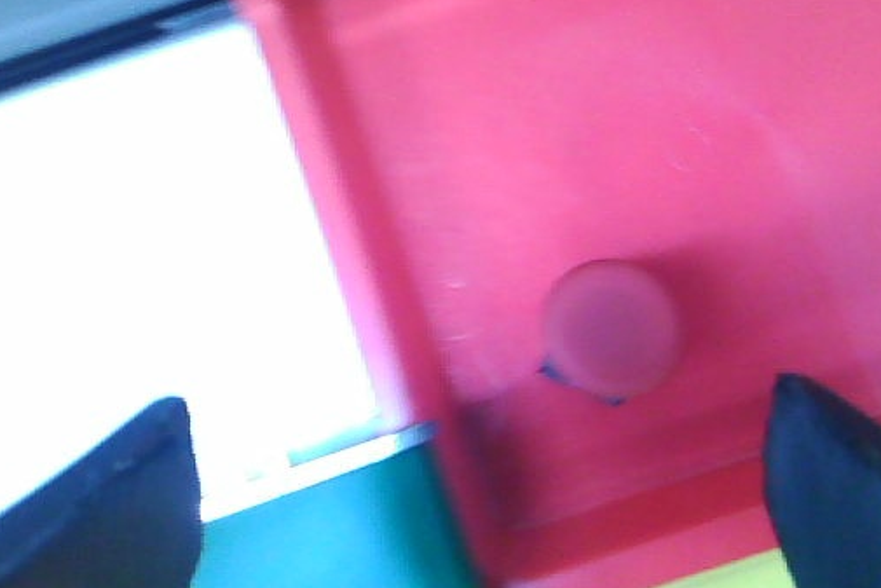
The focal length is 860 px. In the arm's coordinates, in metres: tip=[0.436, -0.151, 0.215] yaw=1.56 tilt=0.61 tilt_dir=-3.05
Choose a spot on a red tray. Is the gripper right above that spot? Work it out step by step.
Red tray: pixel (737, 68)
Spot straight below the gripper: (531, 445)
Gap right in the picture ≈ 0.081 m
Gap up in the picture ≈ 0.134 m
Picture right, in the arm's axes = (cos(yaw), sin(yaw)) = (cos(1.56), sin(1.56)) = (0.011, 1.000)
Picture up, in the arm's axes = (-sin(yaw), cos(yaw)) = (-1.000, 0.011)
Move = gap right · picture right + gap up · picture up = 0.081 · (0.011, 1.000) + 0.134 · (-1.000, 0.011) = (-0.133, 0.082) m
New position = tip + move = (0.436, -0.151) + (-0.133, 0.082) = (0.303, -0.069) m
Length of the move = √((-0.133)² + 0.082²) = 0.156 m
Lined up (within 0.02 m)? 0.156 ≥ 0.02, so no
